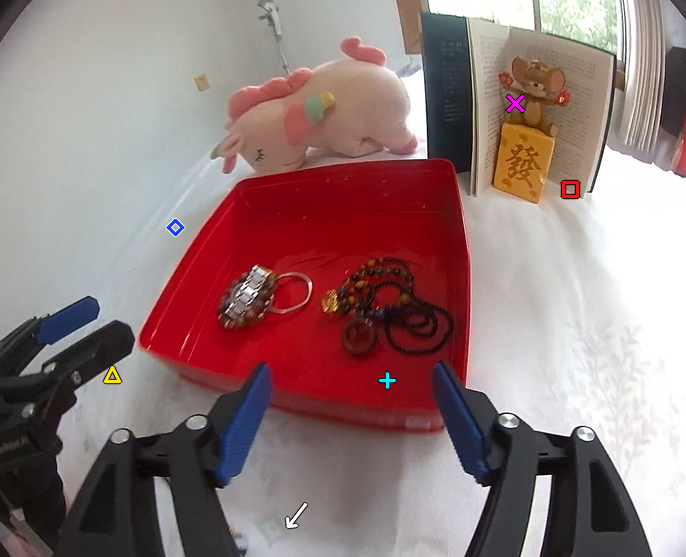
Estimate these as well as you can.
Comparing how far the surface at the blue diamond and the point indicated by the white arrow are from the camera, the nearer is the point indicated by the white arrow.
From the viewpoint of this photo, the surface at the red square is 28.2 centimeters away.
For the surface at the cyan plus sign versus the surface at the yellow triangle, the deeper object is the surface at the yellow triangle.
